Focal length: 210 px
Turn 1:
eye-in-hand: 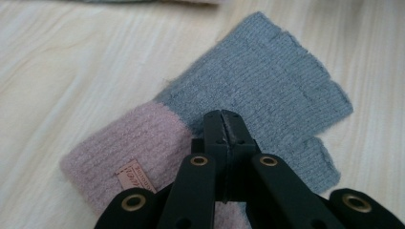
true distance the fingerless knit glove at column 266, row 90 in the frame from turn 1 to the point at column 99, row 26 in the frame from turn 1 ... 4.5 inches
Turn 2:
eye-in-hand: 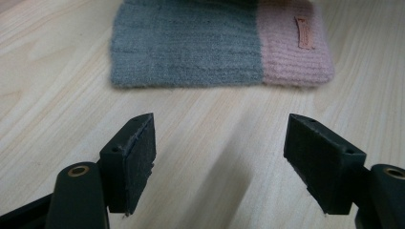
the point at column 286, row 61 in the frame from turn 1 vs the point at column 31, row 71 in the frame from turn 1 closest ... the point at column 31, row 71 in the frame from turn 1
